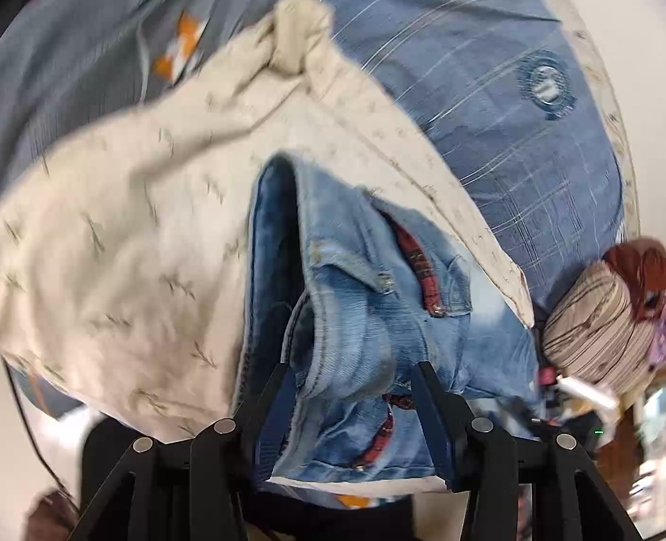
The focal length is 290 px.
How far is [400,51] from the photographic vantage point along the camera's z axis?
0.438 meters

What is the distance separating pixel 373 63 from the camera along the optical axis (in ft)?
1.479

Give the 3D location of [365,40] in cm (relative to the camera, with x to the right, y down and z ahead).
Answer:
(5.4, -43.1, 42.5)

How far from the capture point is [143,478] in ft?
0.157

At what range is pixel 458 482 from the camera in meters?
0.058

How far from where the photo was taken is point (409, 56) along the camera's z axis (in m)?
0.443

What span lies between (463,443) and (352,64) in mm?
567

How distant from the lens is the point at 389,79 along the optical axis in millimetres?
468

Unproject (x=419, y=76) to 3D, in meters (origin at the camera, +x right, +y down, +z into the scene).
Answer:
(0.161, -0.381, 0.466)

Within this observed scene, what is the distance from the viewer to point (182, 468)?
0.058 m

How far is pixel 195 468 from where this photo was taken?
5.4 centimetres

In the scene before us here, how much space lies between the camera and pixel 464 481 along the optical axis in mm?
57

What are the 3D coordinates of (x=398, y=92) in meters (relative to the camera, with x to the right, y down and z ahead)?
(0.120, -0.344, 0.484)
